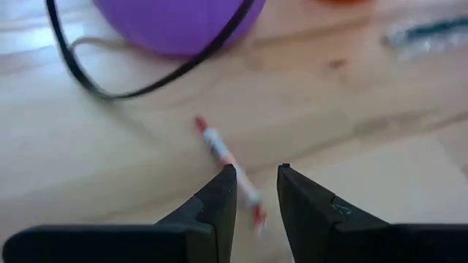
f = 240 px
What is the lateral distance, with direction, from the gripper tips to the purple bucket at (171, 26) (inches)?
left: 2.2
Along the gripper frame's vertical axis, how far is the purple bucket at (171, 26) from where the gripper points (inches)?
up: 2.8
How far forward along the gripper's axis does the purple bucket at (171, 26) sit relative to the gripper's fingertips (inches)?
3.5
